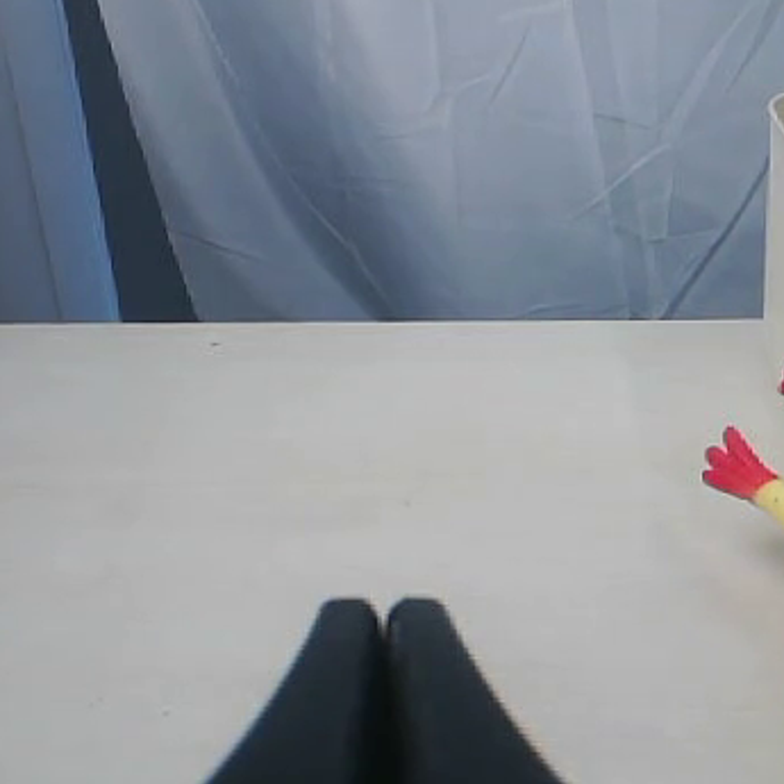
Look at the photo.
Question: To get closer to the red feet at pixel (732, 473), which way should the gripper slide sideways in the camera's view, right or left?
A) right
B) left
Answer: A

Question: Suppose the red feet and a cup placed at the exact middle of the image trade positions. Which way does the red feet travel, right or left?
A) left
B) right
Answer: A

